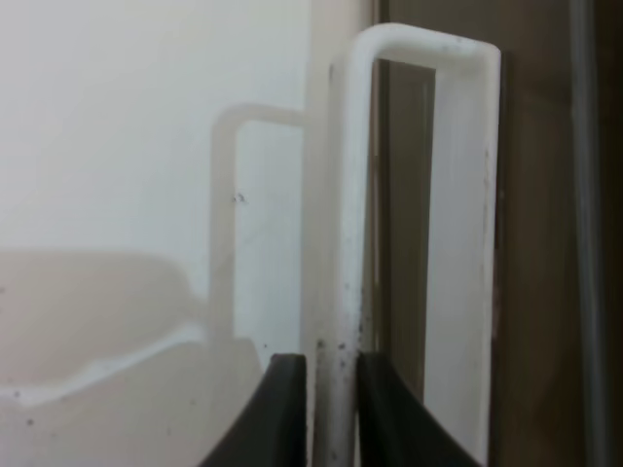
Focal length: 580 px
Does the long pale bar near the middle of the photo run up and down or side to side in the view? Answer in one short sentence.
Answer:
It runs up and down in the view.
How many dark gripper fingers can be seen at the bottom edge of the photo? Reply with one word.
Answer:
Two
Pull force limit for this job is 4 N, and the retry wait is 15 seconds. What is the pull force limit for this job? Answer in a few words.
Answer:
4 N
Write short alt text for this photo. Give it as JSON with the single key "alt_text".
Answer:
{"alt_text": "Close view of a white, handle-like bar beside a shiny white surface, with dark gripper tips at the bottom."}
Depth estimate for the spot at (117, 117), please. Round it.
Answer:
16 centimeters
